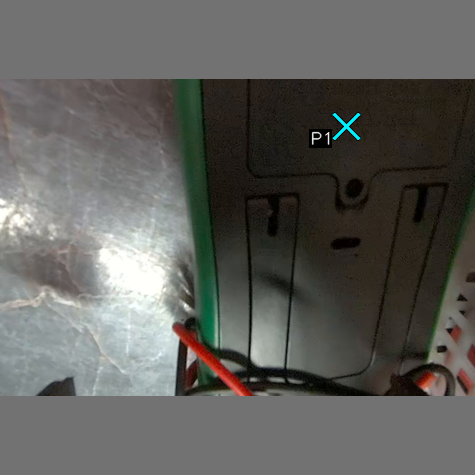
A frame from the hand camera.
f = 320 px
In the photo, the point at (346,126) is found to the right of the gripper.
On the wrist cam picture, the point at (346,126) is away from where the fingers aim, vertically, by 2.8 inches up.
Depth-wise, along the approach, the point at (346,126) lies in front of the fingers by 0.6 inches.
